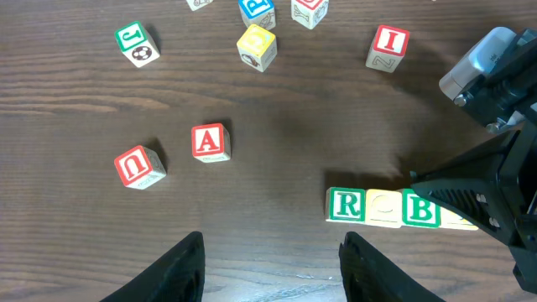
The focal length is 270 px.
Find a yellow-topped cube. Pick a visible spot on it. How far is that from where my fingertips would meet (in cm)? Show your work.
Where the fingertips would meet: pixel (267, 247), depth ~ 9.5 cm
Yellow-topped cube: pixel (256, 44), depth ~ 27.4 cm
Forward = object depth - fingertip depth = 27.4 - 9.5 = 17.9 cm
Right of the fingertips ~ -1.3 cm
Down from the fingertips ~ -14.1 cm
Total distance = sqrt(forward**2 + right**2 + down**2) = sqrt(17.9**2 + (-1.3)**2 + (-14.1)**2) = 22.8 cm
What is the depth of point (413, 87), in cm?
28.3
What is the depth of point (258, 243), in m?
0.26
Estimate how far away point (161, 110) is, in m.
0.30
